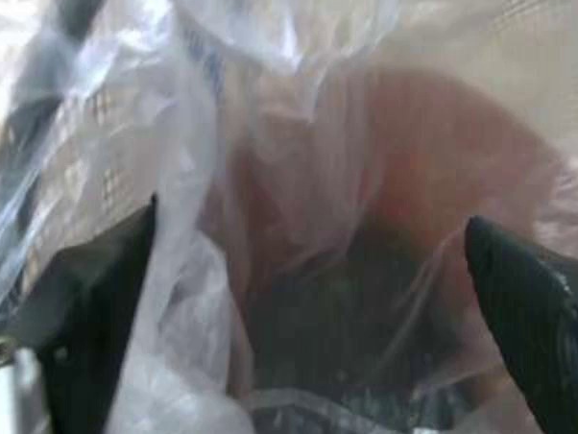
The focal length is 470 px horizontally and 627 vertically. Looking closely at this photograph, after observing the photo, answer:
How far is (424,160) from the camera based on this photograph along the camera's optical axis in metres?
0.218

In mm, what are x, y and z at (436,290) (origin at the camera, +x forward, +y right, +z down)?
(238, 74, 28)

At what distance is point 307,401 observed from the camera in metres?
0.265

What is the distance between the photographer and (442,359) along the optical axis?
0.815 feet

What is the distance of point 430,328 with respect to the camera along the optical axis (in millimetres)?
246

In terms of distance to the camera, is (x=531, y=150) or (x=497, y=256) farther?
(x=531, y=150)

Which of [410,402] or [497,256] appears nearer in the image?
[497,256]

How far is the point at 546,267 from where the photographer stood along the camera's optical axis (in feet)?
0.349

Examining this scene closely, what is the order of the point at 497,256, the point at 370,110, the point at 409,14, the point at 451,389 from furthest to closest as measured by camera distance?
the point at 451,389 → the point at 370,110 → the point at 409,14 → the point at 497,256

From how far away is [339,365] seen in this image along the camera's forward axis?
0.861 feet

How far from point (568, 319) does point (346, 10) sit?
97mm

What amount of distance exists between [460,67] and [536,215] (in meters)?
0.057

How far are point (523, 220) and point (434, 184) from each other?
1.55 inches

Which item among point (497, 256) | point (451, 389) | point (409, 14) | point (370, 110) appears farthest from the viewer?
point (451, 389)

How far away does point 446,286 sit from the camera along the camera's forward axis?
0.772ft

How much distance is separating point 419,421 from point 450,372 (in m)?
0.029

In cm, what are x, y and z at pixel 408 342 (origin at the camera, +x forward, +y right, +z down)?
(25.2, 6.4, 5.0)

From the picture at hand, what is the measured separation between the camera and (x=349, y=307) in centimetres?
25.6

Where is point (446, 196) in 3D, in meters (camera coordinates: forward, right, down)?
(0.223, 0.074, -0.007)

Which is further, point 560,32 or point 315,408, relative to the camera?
point 315,408

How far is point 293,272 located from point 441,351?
3.29 inches

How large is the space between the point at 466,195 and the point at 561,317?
4.88 inches

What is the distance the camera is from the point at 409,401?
0.259 m
